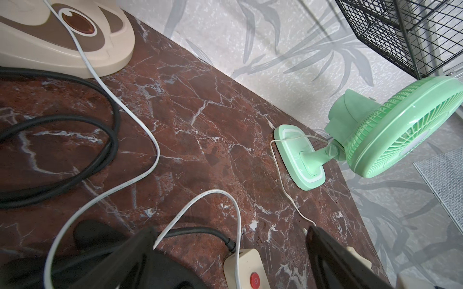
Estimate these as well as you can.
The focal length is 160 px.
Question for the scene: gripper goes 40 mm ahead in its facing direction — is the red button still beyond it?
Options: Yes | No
Yes
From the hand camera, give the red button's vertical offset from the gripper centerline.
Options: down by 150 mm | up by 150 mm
down by 150 mm
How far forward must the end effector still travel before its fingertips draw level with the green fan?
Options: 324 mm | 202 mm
202 mm
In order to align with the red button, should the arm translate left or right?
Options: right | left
right
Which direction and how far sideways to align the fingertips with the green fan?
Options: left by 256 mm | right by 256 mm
right by 256 mm
